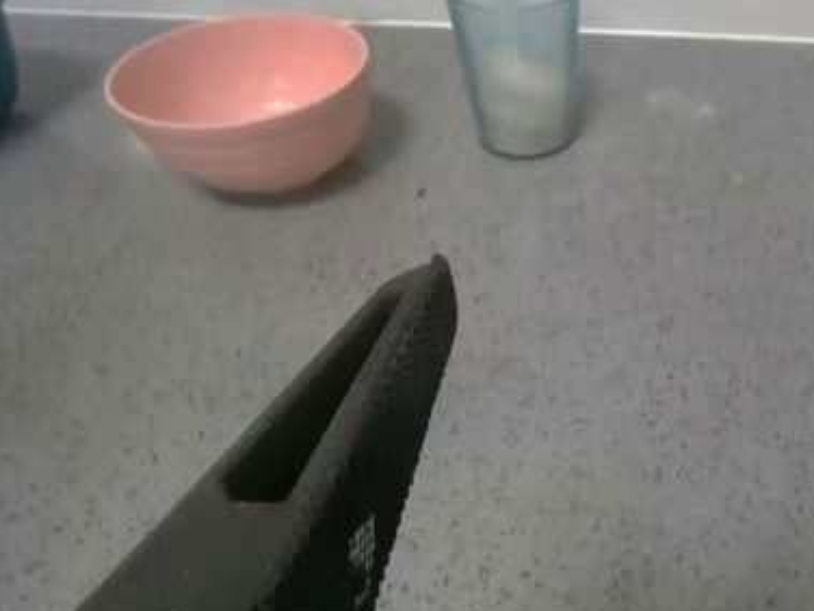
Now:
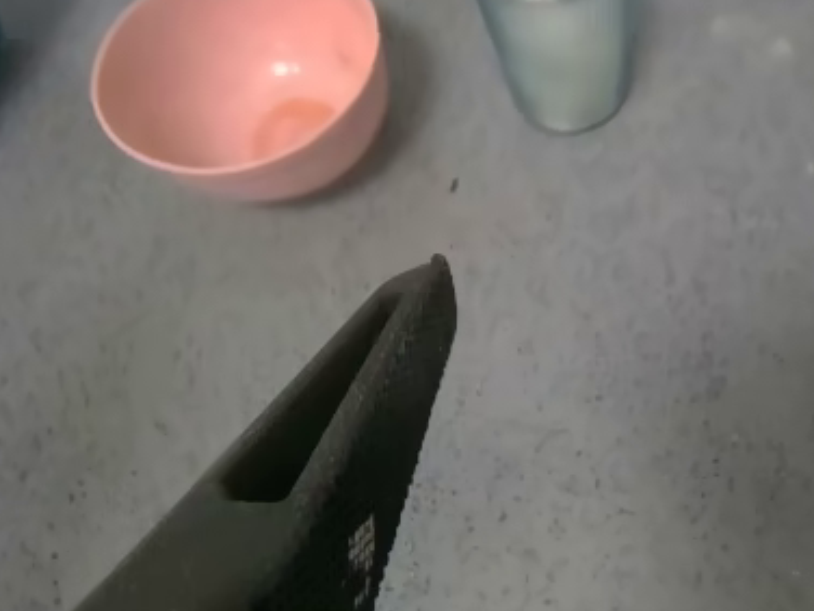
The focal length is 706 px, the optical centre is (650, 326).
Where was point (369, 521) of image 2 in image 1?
on the gripper
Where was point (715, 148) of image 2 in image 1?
[654, 167]
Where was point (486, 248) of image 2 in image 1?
[448, 232]
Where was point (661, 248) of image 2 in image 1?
[610, 229]
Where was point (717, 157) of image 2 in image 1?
[656, 172]
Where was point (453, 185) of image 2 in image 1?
[420, 192]
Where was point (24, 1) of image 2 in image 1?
[44, 85]
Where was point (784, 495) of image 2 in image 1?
[739, 400]
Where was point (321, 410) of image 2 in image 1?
on the gripper
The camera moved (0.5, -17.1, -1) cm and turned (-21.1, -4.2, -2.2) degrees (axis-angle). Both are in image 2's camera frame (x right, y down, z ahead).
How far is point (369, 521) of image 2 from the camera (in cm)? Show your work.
In image 1: it moves with the camera, so can't triangulate
Depth by eye ≈ 8.7 cm
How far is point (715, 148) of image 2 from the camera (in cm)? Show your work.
In image 1: (654, 167)
Lens distortion: small
With the camera's turn undone = (654, 167) rotated by (21.1, 4.2, 2.2) degrees = (725, -146)
Shift in y = -146 - 148 = -294 px
Pixels from centre = -146 - 326 = -472 px
Depth = (focal length × move down - pixels from centre × move ahead) / shift = (706 × (-17.1) - (-472) × (-1)) / (-294) = (-12072.6 - 472) / (-294) = -12544.6 / (-294) = 42.7 cm
